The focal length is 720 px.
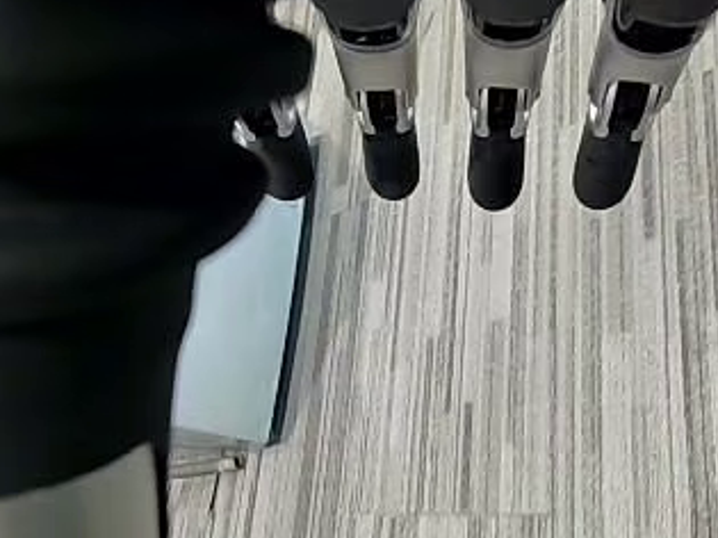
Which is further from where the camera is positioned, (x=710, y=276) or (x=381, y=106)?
(x=710, y=276)

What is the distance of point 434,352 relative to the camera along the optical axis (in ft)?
2.847

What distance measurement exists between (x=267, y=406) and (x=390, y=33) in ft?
2.976

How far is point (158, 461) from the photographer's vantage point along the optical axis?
7.0cm

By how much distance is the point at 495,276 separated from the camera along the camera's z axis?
83.8 cm

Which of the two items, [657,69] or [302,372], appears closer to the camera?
[657,69]

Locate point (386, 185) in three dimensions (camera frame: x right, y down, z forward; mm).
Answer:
(8, -24, 212)

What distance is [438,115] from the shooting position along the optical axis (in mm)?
1013

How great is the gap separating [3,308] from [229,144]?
22mm

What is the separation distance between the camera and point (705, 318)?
0.634m

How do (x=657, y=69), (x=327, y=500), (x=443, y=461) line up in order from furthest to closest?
(x=327, y=500) → (x=443, y=461) → (x=657, y=69)

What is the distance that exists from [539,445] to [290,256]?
507 mm

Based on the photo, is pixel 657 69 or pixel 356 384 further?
pixel 356 384

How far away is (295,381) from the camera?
3.427 feet

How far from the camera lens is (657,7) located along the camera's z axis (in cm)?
11.0

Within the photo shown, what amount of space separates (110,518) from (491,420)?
742 mm

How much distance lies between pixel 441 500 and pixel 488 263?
0.932ft

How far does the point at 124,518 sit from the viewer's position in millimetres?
66

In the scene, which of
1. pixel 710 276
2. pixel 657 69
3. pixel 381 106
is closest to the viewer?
pixel 657 69

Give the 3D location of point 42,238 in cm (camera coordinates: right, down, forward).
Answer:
(-2.1, -0.2, 5.2)

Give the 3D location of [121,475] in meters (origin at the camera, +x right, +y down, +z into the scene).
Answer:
(-0.021, 0.018, 0.064)

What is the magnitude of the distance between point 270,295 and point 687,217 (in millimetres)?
579

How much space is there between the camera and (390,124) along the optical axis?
0.180 metres
